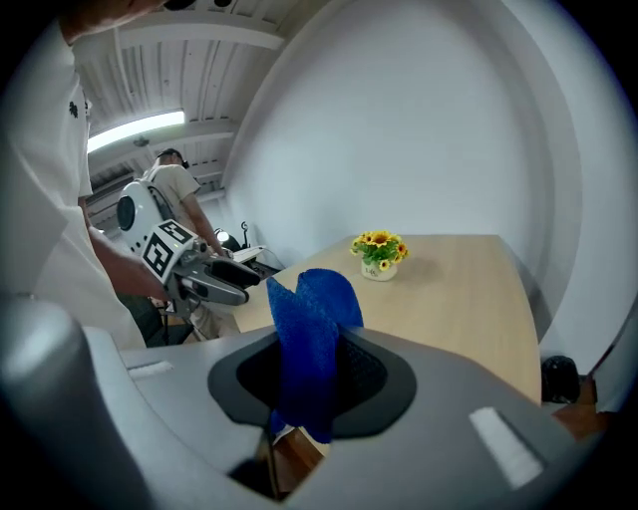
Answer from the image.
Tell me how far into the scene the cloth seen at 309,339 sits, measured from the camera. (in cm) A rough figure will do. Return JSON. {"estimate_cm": 8}
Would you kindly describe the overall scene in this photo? A gripper in the foreground holds a soft-looking item in front of a light wooden table with a small pot of flowers on it. To the left, people in pale tops stand near another device with a black-and-white square marker. The room has pale walls and a white beamed ceiling with a bright strip light.
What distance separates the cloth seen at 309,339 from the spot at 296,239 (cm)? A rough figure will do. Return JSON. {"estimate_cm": 153}
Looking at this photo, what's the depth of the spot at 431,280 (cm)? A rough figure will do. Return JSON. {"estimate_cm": 38}
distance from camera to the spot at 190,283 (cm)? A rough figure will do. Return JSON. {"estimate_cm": 18}
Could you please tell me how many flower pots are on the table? There is one flower pot on the table.
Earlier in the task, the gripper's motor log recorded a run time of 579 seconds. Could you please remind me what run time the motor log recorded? The motor log recorded a run time of 579 seconds.
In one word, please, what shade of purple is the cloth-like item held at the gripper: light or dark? Blue
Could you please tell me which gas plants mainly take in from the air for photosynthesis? Plants mainly take in carbon dioxide for photosynthesis.
